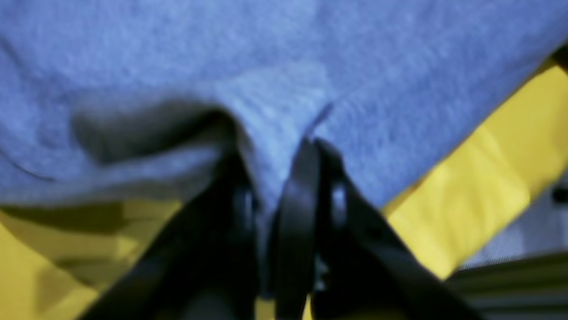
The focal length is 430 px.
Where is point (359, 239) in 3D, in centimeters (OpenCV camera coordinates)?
(1.5, 1.5, 8.2)

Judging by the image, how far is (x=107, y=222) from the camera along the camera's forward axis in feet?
0.769

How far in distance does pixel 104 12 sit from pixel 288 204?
24.4cm

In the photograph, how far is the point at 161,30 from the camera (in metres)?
0.287

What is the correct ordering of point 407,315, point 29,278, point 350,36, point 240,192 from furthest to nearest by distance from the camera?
point 350,36, point 29,278, point 240,192, point 407,315

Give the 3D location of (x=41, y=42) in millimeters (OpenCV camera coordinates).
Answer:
(-145, -70, 262)

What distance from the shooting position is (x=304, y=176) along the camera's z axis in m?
0.099

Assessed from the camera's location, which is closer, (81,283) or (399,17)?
(81,283)

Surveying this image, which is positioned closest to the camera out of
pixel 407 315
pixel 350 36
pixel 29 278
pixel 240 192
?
pixel 407 315

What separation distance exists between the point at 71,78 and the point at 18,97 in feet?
0.099

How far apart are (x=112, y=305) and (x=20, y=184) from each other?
20.1 centimetres

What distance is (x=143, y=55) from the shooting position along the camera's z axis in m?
0.276

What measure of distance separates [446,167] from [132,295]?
284 millimetres

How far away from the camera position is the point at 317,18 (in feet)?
1.031

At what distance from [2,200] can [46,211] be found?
0.074ft

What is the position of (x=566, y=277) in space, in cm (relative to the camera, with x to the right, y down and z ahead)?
(23.7, 9.9, 35.5)

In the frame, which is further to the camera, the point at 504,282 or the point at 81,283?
the point at 504,282

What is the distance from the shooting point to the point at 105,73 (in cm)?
26.4

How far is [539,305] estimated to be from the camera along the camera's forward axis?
36.2cm

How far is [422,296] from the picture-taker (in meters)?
0.067

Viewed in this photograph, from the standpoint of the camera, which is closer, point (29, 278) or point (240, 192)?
point (240, 192)

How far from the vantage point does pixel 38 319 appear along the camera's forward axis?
213 millimetres

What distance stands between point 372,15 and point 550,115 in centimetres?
16.9
